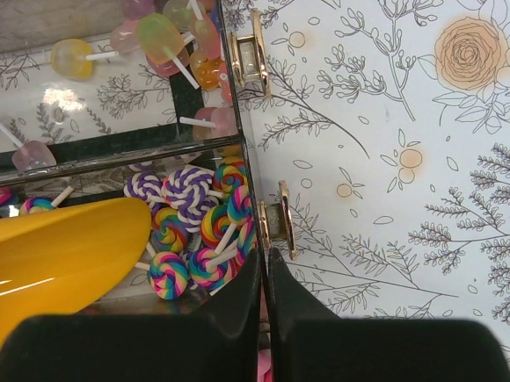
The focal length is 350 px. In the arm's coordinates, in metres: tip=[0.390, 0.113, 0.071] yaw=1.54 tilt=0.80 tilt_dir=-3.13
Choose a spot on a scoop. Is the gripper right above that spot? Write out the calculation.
Scoop: at (55, 260)
Going straight down, the gripper lands at: (270, 237)
Gap right in the picture ~ -0.107 m
Gap up in the picture ~ -0.007 m
Picture right, in the arm's axes = (cos(yaw), sin(yaw)) = (cos(1.54), sin(1.54)) = (0.031, 1.000)
Picture up, in the arm's axes = (-sin(yaw), cos(yaw)) = (-1.000, 0.031)
Move = gap right * picture right + gap up * picture up = -0.107 * (0.031, 1.000) + (-0.007) * (-1.000, 0.031) = (0.004, -0.107) m
Target = tip + move = (0.390, 0.113) + (0.004, -0.107) = (0.394, 0.006) m
Distance to move = sqrt(0.004**2 + (-0.107)**2) = 0.107 m
Lined up (within 0.02 m)? 0.107 >= 0.02, so no
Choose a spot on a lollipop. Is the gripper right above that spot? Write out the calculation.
Lollipop: at (169, 236)
Going straight down, the gripper lands at: (270, 237)
Gap right in the picture ~ -0.055 m
Gap up in the picture ~ 0.002 m
Picture right, in the arm's axes = (cos(yaw), sin(yaw)) = (cos(1.54), sin(1.54)) = (0.031, 1.000)
Picture up, in the arm's axes = (-sin(yaw), cos(yaw)) = (-1.000, 0.031)
Move = gap right * picture right + gap up * picture up = -0.055 * (0.031, 1.000) + 0.002 * (-1.000, 0.031) = (-0.004, -0.055) m
Target = tip + move = (0.390, 0.113) + (-0.004, -0.055) = (0.386, 0.058) m
Distance to move = sqrt((-0.004)**2 + (-0.055)**2) = 0.055 m
Lined up (within 0.02 m)? 0.055 >= 0.02, so no
